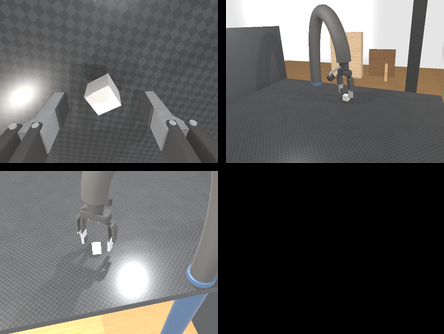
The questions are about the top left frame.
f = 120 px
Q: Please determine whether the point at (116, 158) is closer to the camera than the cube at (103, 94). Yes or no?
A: No.
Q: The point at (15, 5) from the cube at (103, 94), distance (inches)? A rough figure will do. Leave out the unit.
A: 5
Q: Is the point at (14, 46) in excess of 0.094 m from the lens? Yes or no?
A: Yes.
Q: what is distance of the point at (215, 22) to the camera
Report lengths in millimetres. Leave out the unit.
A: 128
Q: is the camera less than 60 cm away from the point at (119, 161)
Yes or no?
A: Yes.
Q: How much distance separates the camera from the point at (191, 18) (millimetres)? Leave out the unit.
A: 126
